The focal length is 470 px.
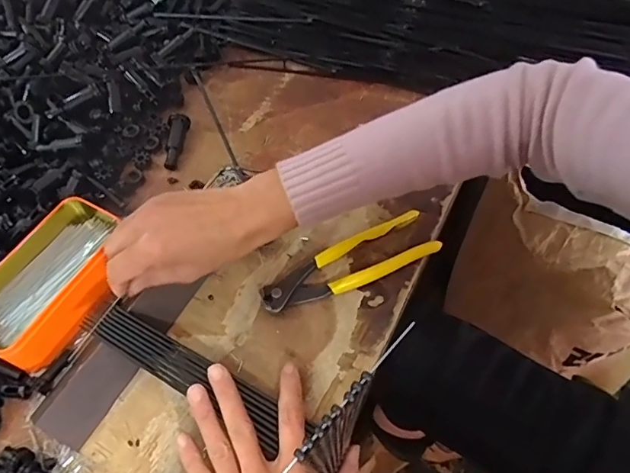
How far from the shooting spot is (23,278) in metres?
0.425

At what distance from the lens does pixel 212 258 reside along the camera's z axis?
0.364 metres

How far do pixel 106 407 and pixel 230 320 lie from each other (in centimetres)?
11.9

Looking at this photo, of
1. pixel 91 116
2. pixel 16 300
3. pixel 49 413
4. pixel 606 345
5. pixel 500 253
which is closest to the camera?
pixel 49 413

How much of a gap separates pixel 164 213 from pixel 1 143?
0.884ft

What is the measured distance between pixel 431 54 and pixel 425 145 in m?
0.238

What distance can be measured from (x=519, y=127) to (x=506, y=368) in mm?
243

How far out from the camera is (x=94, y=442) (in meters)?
0.367

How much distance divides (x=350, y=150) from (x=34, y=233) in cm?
30.1

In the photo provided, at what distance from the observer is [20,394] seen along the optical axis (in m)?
0.380

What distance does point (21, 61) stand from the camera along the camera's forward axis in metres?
0.541

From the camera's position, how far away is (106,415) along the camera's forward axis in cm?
37.8

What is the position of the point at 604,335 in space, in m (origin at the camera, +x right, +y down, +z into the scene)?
(0.393, 0.134, 0.650)

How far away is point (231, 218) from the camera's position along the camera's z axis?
367mm

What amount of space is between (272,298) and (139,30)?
0.393 m

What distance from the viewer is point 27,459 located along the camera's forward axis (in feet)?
1.154

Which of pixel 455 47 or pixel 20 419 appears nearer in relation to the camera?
pixel 20 419

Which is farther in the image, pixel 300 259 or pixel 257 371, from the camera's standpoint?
pixel 300 259

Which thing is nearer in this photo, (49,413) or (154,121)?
(49,413)

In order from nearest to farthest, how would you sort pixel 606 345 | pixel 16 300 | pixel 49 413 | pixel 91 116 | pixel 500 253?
pixel 49 413 → pixel 16 300 → pixel 91 116 → pixel 606 345 → pixel 500 253

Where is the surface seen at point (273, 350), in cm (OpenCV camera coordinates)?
(-3.6, 9.7, 40.3)

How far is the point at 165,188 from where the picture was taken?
0.499 meters

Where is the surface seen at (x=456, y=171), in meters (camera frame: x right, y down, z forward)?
(0.111, -0.051, 0.373)
